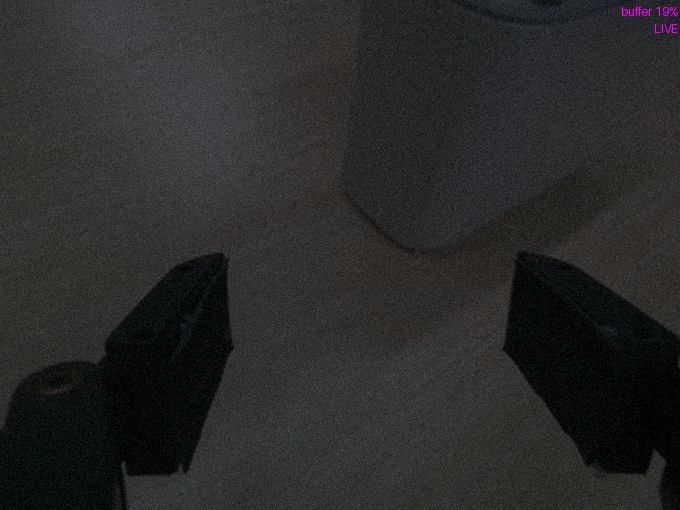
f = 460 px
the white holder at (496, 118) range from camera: 6.2 in.
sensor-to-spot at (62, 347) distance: 6.6 in.
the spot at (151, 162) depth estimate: 9.2 in.
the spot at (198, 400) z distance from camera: 3.2 in.
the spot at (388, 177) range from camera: 7.8 in.
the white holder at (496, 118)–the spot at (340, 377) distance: 4.3 in.
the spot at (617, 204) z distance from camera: 10.2 in.
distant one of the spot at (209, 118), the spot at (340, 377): The spot at (209, 118).
